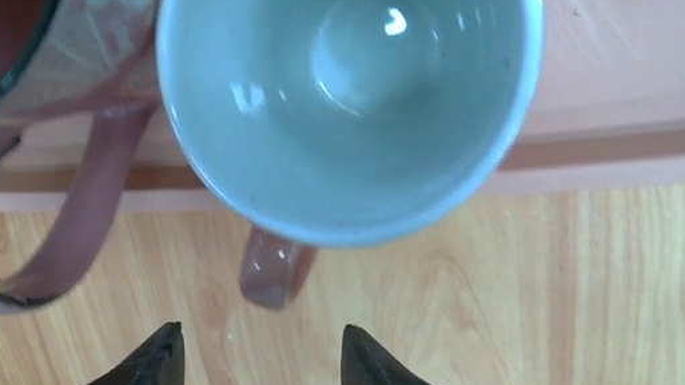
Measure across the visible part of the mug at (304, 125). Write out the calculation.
Real size ≈ 6.3 cm
Endpoints: (172, 125), (521, 125)
Size in the image = 521 - 172 = 349 px
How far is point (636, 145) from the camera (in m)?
0.16
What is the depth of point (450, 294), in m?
0.22
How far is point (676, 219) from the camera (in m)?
0.19
